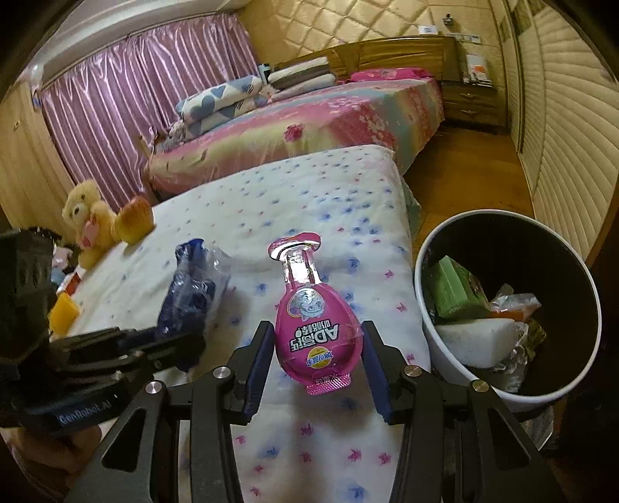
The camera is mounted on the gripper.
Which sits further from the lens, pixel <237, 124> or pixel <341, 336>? pixel <237, 124>
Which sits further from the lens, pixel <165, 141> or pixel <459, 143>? pixel <165, 141>
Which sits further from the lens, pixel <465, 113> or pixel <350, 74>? pixel <350, 74>
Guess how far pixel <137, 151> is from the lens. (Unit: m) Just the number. 1.66
